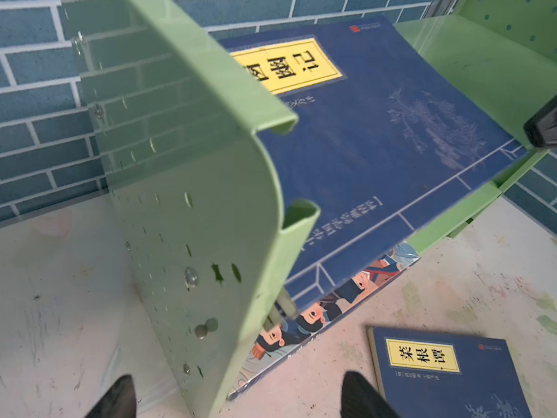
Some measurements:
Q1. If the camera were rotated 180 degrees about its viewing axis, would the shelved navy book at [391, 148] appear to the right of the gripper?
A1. no

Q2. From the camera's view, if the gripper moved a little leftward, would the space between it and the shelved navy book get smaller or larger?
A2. larger

